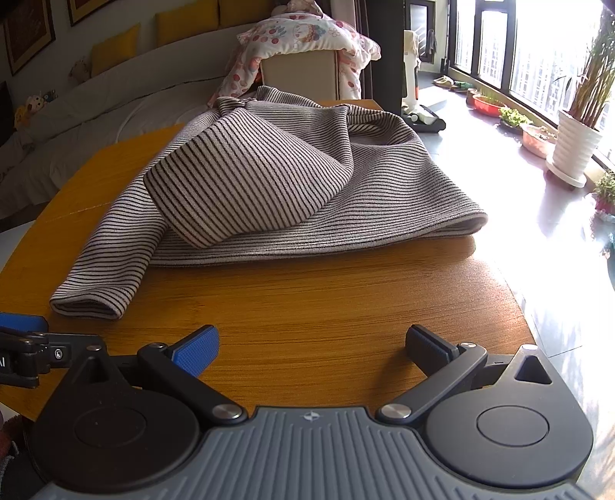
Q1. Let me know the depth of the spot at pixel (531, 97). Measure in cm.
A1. Approximately 165.4 centimetres.

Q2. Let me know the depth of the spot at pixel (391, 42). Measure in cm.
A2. Approximately 103.3 centimetres.

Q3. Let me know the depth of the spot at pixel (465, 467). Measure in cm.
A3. Approximately 3.7 centimetres.

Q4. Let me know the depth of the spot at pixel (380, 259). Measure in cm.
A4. Approximately 19.8 centimetres.

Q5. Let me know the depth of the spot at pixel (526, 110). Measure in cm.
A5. Approximately 165.0 centimetres.

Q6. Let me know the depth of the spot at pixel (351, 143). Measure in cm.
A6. Approximately 28.4 centimetres.

